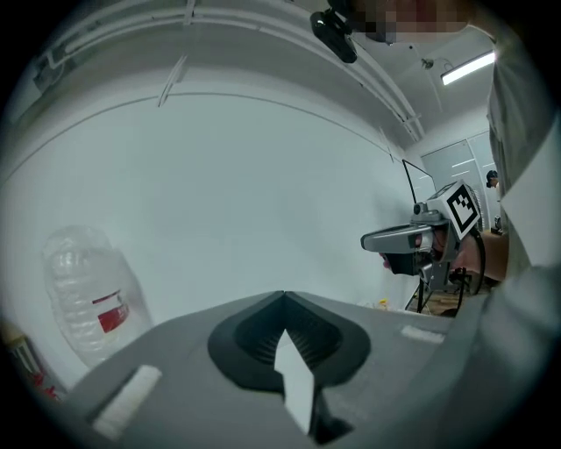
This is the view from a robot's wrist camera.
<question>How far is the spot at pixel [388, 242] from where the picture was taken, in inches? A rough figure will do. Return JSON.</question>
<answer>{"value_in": 6}</answer>
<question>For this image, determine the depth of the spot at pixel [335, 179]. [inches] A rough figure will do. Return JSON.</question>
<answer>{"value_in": 31}</answer>
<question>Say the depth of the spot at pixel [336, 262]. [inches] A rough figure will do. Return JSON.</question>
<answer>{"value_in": 28}</answer>
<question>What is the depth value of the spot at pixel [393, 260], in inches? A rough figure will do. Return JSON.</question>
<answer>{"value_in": 7}</answer>
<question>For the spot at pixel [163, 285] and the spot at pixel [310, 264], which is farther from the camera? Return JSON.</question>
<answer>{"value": "spot at pixel [310, 264]"}</answer>
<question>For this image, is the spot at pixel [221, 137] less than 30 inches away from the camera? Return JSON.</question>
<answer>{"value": true}</answer>
